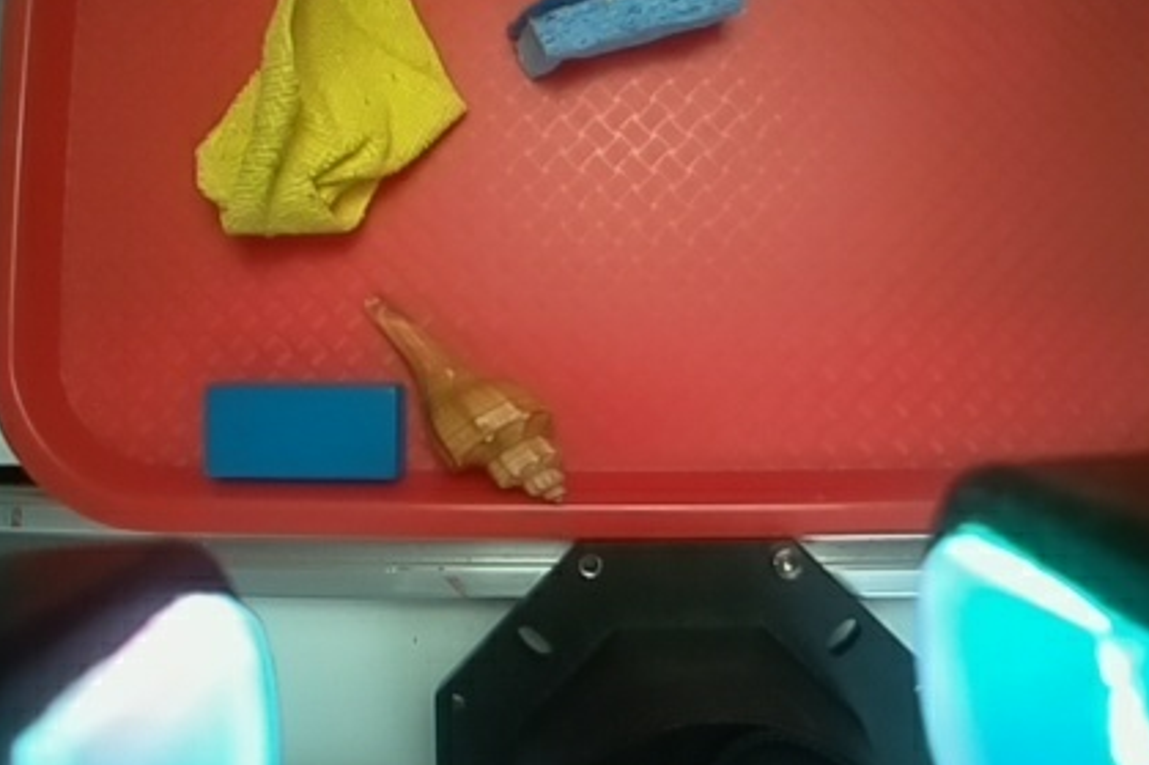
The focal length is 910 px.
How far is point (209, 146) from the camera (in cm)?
27.4
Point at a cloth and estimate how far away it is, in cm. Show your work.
Pixel: (349, 97)
Edge pixels: (264, 39), (446, 128)
Size in the image = √((446 - 264)² + (128 - 39)²) = 203 px
True size ≈ 6.0 cm
Distance = focal length × true size / size in the image = 910 × 6.0 / 203 = 26.9 cm
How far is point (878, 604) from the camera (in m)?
0.281
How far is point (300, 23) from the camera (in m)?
0.272
